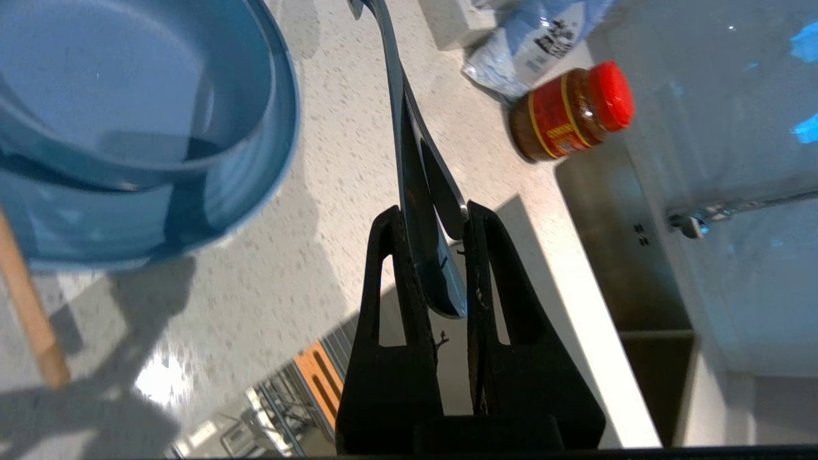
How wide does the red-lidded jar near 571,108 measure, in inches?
roughly 3.1 in
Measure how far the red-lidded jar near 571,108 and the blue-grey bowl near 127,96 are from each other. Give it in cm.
roughly 36.3 cm
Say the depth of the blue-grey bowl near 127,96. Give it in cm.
roughly 20.0 cm
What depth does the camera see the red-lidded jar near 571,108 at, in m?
roughly 0.402 m
